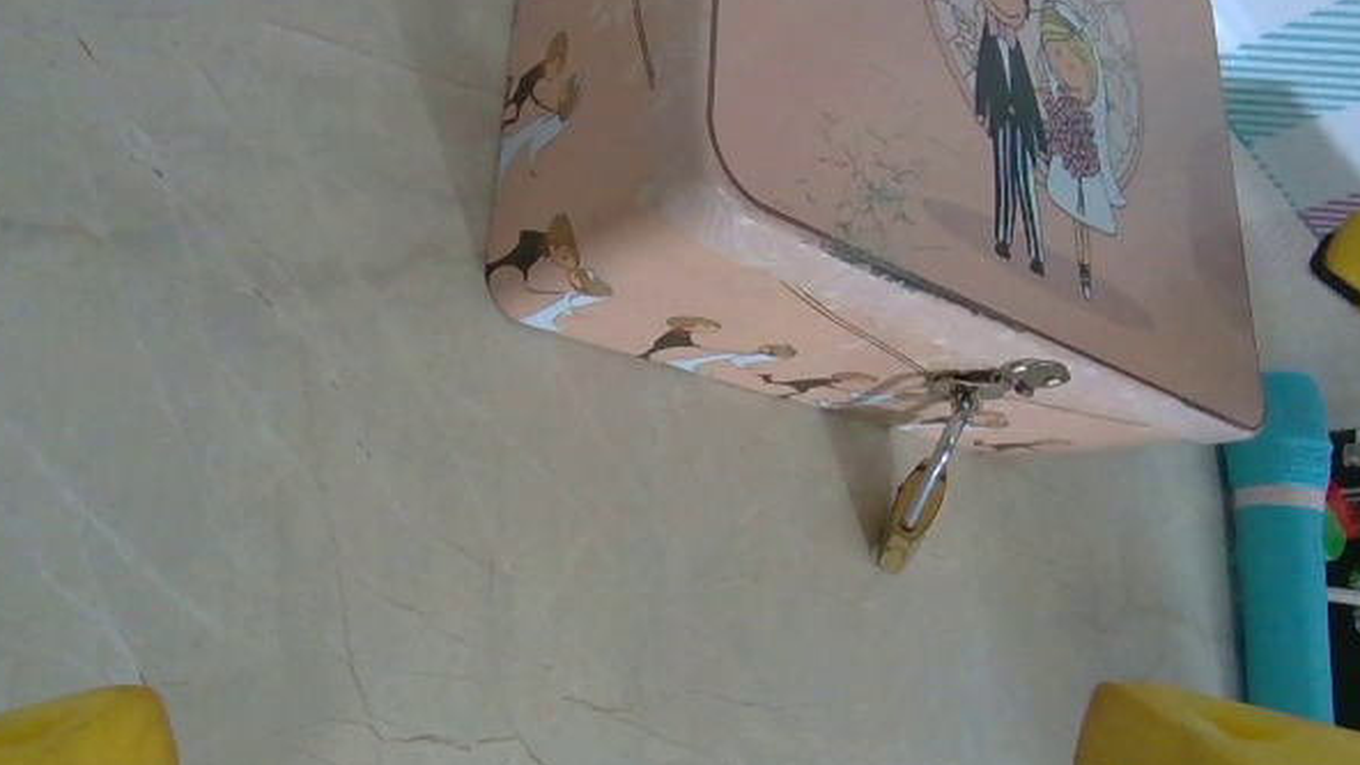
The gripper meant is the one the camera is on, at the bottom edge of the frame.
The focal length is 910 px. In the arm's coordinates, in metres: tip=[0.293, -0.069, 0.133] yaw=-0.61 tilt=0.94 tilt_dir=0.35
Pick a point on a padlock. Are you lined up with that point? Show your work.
Padlock: pixel (908, 513)
Spot straight below the gripper: (272, 691)
Error right in the picture ~ 0.181 m
Error up in the picture ~ 0.047 m
Picture right, in the arm's axes = (cos(yaw), sin(yaw)) = (cos(-0.61), sin(-0.61)) = (0.820, -0.573)
Picture up, in the arm's axes = (-sin(yaw), cos(yaw)) = (0.573, 0.820)
Move = error right * picture right + error up * picture up = 0.181 * (0.820, -0.573) + 0.047 * (0.573, 0.820) = (0.175, -0.065) m
New position = tip + move = (0.293, -0.069) + (0.175, -0.065) = (0.468, -0.134) m
Distance to move = sqrt(0.175**2 + (-0.065)**2) = 0.187 m
Lined up (within 0.02 m)? 0.187 >= 0.02, so no
